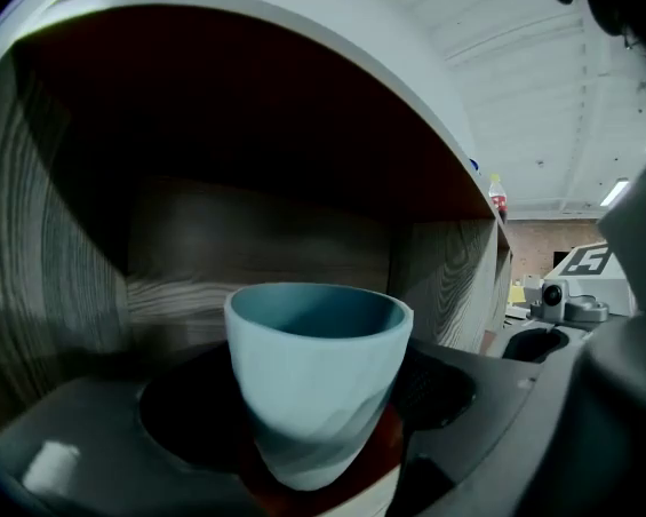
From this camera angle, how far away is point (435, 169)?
0.08 metres

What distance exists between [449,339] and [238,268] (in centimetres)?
23.4

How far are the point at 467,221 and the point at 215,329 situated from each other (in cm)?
27.2

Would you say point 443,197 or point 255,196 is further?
point 255,196

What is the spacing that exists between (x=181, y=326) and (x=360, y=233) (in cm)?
21.1

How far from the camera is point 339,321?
98 millimetres

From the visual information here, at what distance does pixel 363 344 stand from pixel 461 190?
0.391 ft

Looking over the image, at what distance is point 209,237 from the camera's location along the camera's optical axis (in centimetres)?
12.6

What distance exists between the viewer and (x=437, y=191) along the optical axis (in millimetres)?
105

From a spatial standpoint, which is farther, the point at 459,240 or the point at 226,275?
the point at 459,240

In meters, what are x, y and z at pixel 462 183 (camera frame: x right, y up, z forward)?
(0.086, 0.046, 0.085)

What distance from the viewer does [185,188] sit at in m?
0.11

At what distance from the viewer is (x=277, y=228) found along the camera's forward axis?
6.14 inches

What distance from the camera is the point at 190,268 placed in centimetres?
11.9

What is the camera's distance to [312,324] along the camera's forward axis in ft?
0.34

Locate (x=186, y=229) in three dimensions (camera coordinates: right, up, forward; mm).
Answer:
(-109, 24, 116)

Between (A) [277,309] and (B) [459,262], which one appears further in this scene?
(B) [459,262]

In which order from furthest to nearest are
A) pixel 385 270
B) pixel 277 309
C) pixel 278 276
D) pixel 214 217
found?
1. pixel 385 270
2. pixel 278 276
3. pixel 214 217
4. pixel 277 309

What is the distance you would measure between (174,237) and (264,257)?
3.10 inches

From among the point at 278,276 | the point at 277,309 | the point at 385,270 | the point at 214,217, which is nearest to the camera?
the point at 277,309

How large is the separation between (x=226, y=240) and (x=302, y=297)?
85mm

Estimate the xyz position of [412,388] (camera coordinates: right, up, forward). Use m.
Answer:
(0.042, -0.060, 0.064)

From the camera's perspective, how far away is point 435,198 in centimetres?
11.8
